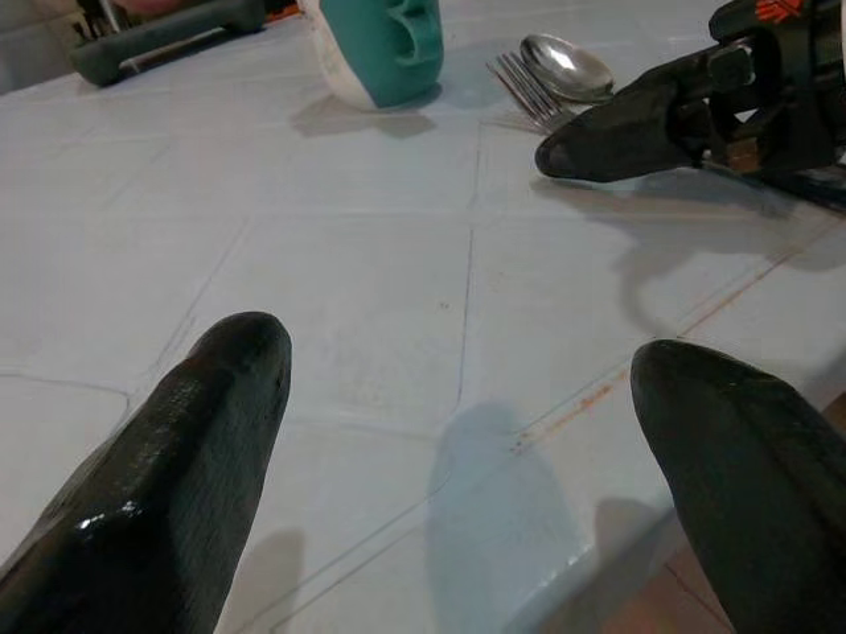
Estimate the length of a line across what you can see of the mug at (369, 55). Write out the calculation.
True size ≈ 7.5 cm
Edges: (317, 55), (443, 55)
Size in the image = 443 - 317 = 126 px
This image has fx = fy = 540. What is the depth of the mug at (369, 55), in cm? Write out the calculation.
Distance from the camera = focal length · true size / size in the image = 540 · 7.5 / 126 = 32.1 cm
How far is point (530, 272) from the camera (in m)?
0.192
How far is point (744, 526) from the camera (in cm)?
7.0
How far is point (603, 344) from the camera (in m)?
0.161
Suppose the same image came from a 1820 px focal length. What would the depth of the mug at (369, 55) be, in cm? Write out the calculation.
Distance from the camera = focal length · true size / size in the image = 1820 · 7.5 / 126 = 108.3 cm
